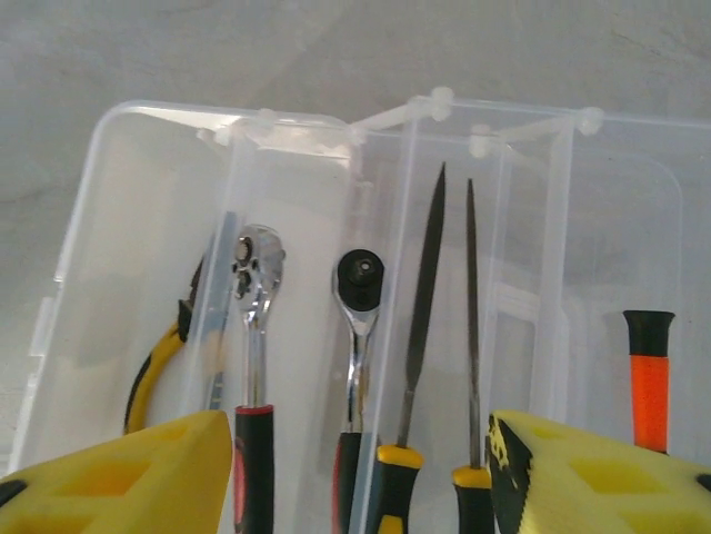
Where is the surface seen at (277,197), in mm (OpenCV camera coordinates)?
(-51, -49, 302)

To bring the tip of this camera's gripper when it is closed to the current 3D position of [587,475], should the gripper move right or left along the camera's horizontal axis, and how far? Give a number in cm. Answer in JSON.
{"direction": "right", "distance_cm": 3.6}

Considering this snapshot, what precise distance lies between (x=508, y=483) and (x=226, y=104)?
1.037ft

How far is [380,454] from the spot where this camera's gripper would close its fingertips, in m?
0.075

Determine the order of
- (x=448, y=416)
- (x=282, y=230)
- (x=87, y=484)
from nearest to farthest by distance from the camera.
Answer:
(x=87, y=484), (x=448, y=416), (x=282, y=230)

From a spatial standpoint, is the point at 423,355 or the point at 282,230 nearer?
the point at 423,355

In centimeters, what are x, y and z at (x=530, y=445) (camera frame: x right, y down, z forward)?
(3.0, 3.0, 7.3)

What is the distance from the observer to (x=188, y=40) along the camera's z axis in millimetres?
336

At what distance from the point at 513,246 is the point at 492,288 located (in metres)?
0.031

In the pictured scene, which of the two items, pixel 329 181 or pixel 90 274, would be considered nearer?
pixel 90 274

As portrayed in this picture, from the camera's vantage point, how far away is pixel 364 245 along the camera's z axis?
22.7 cm

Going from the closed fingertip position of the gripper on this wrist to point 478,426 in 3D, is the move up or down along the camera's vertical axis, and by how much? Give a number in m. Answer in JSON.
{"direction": "down", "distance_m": 0.024}

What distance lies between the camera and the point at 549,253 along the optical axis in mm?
281

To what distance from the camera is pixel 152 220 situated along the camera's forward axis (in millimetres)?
310

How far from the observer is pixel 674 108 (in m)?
0.290

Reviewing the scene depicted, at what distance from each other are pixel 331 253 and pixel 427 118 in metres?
0.134

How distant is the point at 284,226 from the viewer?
0.980 feet

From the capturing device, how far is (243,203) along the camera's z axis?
23.3cm

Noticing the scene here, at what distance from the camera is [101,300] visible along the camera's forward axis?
263mm

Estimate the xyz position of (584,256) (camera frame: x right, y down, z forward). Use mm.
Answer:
(151, -8, 279)

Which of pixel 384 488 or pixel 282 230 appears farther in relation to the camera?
pixel 282 230

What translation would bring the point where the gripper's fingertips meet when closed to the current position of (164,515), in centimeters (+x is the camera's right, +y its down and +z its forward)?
(-2.9, 0.1, -3.0)

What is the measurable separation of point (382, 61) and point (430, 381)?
8.94 inches

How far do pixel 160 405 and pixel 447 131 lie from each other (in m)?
0.244

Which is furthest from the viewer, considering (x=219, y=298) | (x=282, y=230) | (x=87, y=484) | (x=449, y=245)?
(x=282, y=230)

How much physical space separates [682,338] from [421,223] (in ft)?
0.668

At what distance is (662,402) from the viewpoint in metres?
0.154
